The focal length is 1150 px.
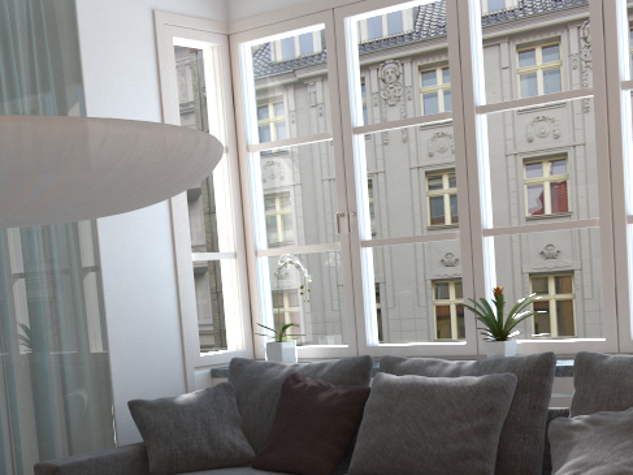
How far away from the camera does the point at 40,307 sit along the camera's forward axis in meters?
5.04

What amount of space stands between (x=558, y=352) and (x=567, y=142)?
60.0 m

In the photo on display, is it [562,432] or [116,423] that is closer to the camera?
[562,432]

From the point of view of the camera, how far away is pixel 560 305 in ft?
207

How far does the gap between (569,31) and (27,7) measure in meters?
60.7

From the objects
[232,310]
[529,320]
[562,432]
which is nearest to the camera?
[562,432]

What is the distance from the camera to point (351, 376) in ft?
15.8

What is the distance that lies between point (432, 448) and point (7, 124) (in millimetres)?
2082

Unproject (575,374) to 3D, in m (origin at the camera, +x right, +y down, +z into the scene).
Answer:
(0.95, 0.50, 4.15)

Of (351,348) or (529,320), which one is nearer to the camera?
(351,348)

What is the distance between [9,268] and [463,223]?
1.96 metres

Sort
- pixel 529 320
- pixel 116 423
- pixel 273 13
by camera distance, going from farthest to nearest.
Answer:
pixel 529 320, pixel 273 13, pixel 116 423

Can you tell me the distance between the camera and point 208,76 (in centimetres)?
4339

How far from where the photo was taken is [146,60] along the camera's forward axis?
222 inches

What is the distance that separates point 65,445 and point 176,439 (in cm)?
55

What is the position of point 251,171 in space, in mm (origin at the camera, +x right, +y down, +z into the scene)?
(-1375, -1378, 25206)

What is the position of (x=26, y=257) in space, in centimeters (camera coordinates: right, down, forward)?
(-123, 9, 501)

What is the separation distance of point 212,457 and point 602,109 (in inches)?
85.0

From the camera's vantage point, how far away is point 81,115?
531 cm

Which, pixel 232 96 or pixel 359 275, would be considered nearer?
pixel 359 275

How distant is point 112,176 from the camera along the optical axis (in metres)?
3.10

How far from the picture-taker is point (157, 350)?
552cm

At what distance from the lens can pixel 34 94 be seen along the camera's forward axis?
5.13 meters
